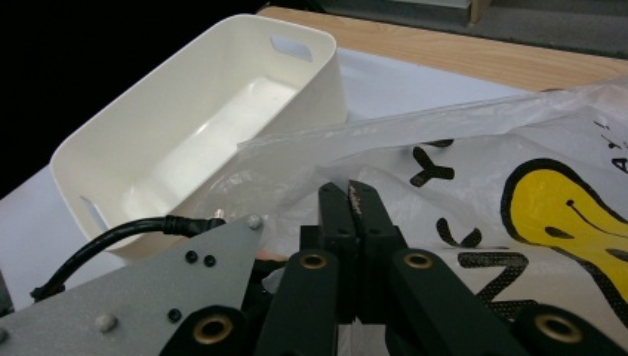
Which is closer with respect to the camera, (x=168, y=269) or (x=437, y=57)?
(x=168, y=269)

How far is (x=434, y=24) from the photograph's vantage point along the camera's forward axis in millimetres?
1406

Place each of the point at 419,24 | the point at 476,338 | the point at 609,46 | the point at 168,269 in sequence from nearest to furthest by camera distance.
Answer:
the point at 476,338 → the point at 168,269 → the point at 609,46 → the point at 419,24

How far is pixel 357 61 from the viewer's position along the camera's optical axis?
1.415 feet

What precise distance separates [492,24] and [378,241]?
5.153ft

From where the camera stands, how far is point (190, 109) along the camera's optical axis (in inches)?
16.51

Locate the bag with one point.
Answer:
(519, 193)

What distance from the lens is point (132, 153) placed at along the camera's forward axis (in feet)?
1.27

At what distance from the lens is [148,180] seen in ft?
1.32

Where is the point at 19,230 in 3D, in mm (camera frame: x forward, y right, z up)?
(419, -385, -69)

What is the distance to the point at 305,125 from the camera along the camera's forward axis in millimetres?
305

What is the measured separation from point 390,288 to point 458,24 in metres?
1.58

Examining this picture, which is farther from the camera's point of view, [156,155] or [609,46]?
[609,46]

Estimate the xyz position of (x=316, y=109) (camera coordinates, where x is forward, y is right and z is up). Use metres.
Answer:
(0.306, 0.003, 0.065)

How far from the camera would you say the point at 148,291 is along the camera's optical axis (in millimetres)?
114

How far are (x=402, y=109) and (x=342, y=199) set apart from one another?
0.923 feet

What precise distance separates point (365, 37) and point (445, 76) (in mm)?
168

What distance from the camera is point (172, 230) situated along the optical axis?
149mm
